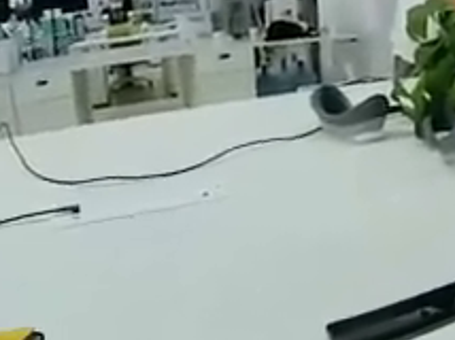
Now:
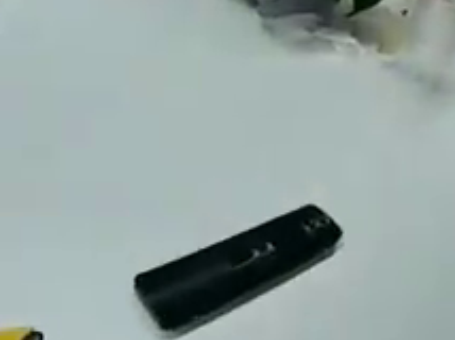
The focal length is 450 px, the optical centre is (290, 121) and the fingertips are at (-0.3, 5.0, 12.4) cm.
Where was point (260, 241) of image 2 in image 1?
[423, 303]
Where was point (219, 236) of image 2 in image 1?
[393, 301]
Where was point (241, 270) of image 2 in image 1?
[406, 320]
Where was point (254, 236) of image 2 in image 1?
[418, 300]
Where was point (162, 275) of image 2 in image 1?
[346, 323]
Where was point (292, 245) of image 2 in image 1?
[447, 305]
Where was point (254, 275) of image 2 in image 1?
[413, 322]
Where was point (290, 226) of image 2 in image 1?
[447, 293]
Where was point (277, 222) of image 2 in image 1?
[437, 291]
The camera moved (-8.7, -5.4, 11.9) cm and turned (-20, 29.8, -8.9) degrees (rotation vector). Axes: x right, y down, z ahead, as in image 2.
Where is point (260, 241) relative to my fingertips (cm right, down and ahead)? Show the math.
In image 1: (423, 303)
Lens distortion: too large to triangulate
Depth by eye ≈ 28.6 cm
Right of the camera ≈ -2.0 cm
Down from the camera ≈ 7.8 cm
From the fingertips = (right, down, depth) - fingertips = (-2.0, 7.8, 28.6) - (-0.3, 5.0, 12.4) = (-1.7, 2.8, 16.2) cm
Between the fingers? no
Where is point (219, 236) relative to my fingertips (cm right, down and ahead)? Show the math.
In image 1: (393, 301)
Lens distortion: too large to triangulate
Depth by eye ≈ 29.4 cm
Right of the camera ≈ -4.8 cm
Down from the camera ≈ 7.8 cm
From the fingertips = (right, down, depth) - fingertips = (-4.8, 7.8, 29.4) - (-0.3, 5.0, 12.4) = (-4.5, 2.8, 17.0) cm
Between the fingers? no
